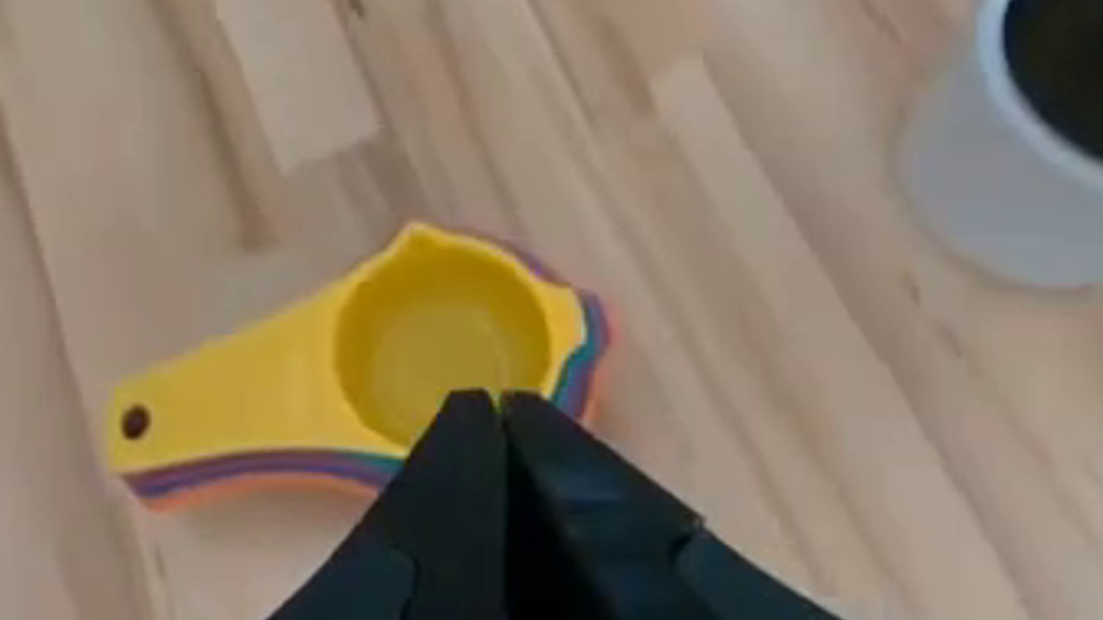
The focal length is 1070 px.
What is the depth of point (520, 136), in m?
0.394
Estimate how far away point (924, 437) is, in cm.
34.3
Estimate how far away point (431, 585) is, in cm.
6.6
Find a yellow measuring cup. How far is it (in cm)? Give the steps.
Position in the image: (297, 405)
Edge pixels: (109, 459), (578, 290)
Apparent span = √((578 - 109)² + (459 - 290)²) = 499 px
True span ≈ 14.2 cm
Distance from the camera = focal length · true span / apparent span = 1070 · 14.2 / 499 = 30.4 cm
